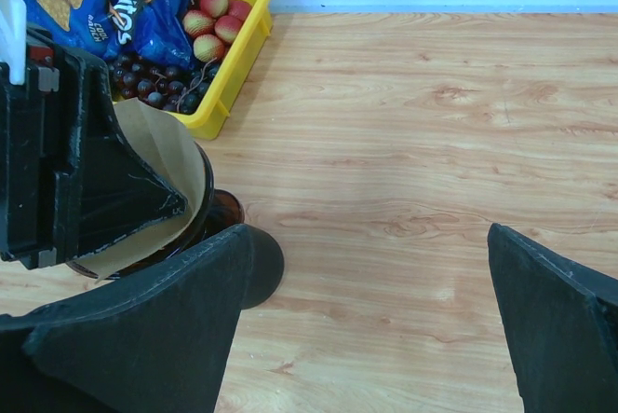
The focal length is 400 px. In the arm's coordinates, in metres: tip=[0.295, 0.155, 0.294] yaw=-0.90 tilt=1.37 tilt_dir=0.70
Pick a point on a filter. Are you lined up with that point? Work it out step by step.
Filter: at (166, 152)
Spot straight below the gripper: (399, 337)
Offset right in the picture ≈ -0.141 m
Offset up in the picture ≈ 0.091 m
Picture right, in the arm's axes = (cos(yaw), sin(yaw)) = (cos(-0.90), sin(-0.90)) = (0.622, -0.783)
Picture up, in the arm's axes = (-sin(yaw), cos(yaw)) = (0.783, 0.622)
Move = offset right × picture right + offset up × picture up = -0.141 × (0.622, -0.783) + 0.091 × (0.783, 0.622) = (-0.016, 0.167) m
Target = tip + move = (0.295, 0.155) + (-0.016, 0.167) = (0.279, 0.322) m
Distance to move = √((-0.016)² + 0.167²) = 0.168 m
Lined up (within 0.02 m)? 0.168 ≥ 0.02, so no
